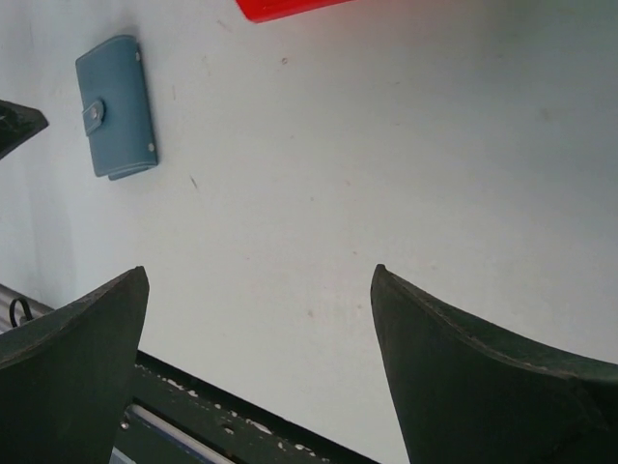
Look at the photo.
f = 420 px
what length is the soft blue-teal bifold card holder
10.8 cm
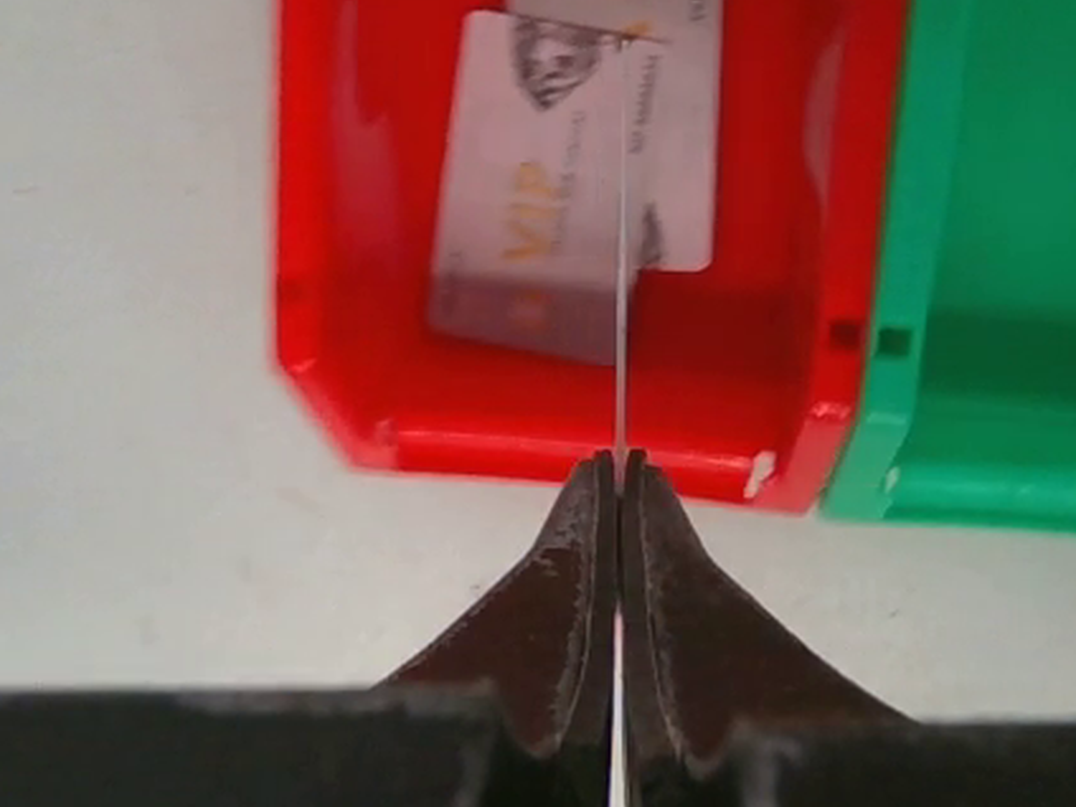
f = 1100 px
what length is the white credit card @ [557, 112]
8.5 cm
